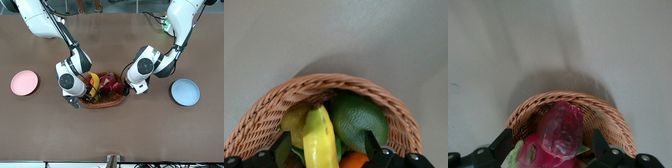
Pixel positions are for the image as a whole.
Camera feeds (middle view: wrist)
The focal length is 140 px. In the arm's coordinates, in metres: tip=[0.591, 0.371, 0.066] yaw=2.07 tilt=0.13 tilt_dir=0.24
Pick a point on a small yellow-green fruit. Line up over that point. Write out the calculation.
Small yellow-green fruit: pixel (293, 122)
Where the gripper would land: (327, 133)
Offset right in the picture ≈ -0.046 m
Offset up in the picture ≈ 0.007 m
Picture right, in the arm's axes = (cos(yaw), sin(yaw)) = (cos(2.07), sin(2.07)) = (-0.479, 0.878)
Picture up, in the arm's axes = (-sin(yaw), cos(yaw)) = (-0.878, -0.479)
Move = offset right * picture right + offset up * picture up = -0.046 * (-0.479, 0.878) + 0.007 * (-0.878, -0.479) = (0.016, -0.044) m
New position = tip + move = (0.591, 0.371) + (0.016, -0.044) = (0.607, 0.327) m
Length of the move = sqrt(0.016^2 + (-0.044)^2) = 0.047 m
Lined up before the move (within 0.02 m)? 0.047 >= 0.02, so no
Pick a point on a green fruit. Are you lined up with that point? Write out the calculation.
Green fruit: pixel (358, 120)
Where the gripper would land: (327, 133)
Offset right in the picture ≈ 0.036 m
Offset up in the picture ≈ 0.018 m
Picture right, in the arm's axes = (cos(yaw), sin(yaw)) = (cos(2.07), sin(2.07)) = (-0.479, 0.878)
Picture up, in the arm's axes = (-sin(yaw), cos(yaw)) = (-0.878, -0.479)
Move = offset right * picture right + offset up * picture up = 0.036 * (-0.479, 0.878) + 0.018 * (-0.878, -0.479) = (-0.033, 0.023) m
New position = tip + move = (0.591, 0.371) + (-0.033, 0.023) = (0.558, 0.394) m
Length of the move = sqrt((-0.033)^2 + 0.023^2) = 0.040 m
Lined up (within 0.02 m)? 0.040 >= 0.02, so no
